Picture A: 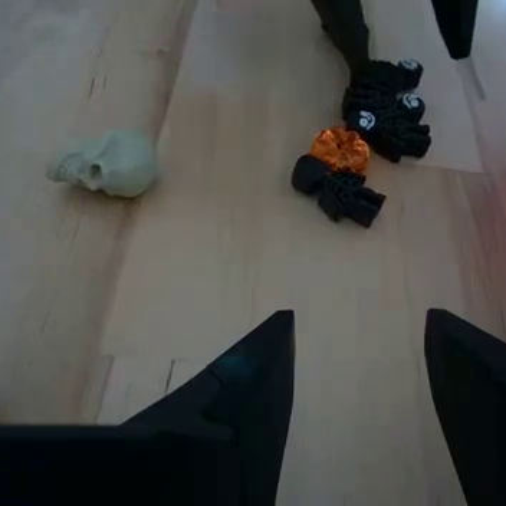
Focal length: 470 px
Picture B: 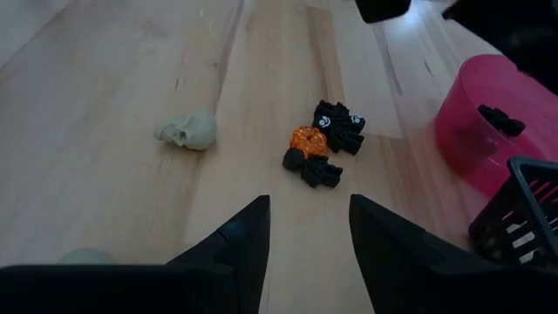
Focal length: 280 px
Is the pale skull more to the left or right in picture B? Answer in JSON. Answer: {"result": "left"}
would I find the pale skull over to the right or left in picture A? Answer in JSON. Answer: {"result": "left"}
